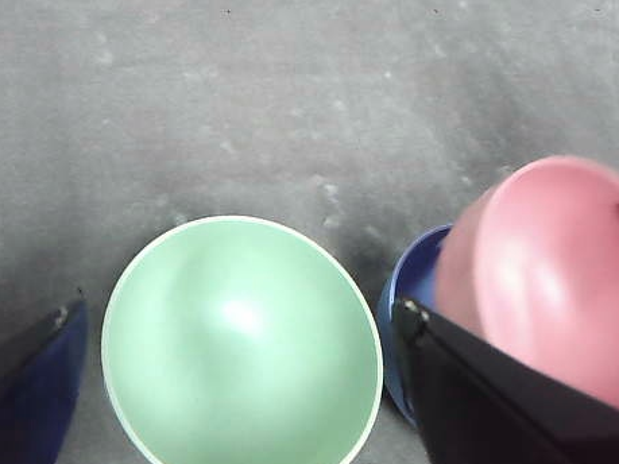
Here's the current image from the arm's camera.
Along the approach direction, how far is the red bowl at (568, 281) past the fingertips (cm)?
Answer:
19.3
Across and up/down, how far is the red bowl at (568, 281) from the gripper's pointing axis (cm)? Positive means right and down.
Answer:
(18.5, 9.6)
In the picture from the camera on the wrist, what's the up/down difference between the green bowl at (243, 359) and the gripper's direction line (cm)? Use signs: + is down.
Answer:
15.8
